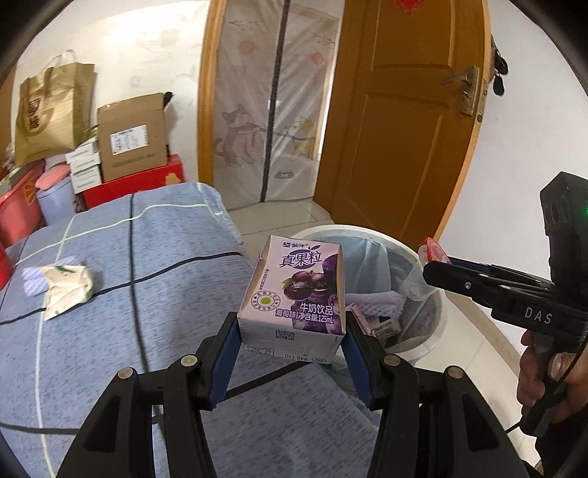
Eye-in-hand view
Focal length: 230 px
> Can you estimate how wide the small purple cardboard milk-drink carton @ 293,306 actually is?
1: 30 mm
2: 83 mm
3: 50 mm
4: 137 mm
3
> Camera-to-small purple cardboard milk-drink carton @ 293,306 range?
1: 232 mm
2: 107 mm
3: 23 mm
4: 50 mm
2
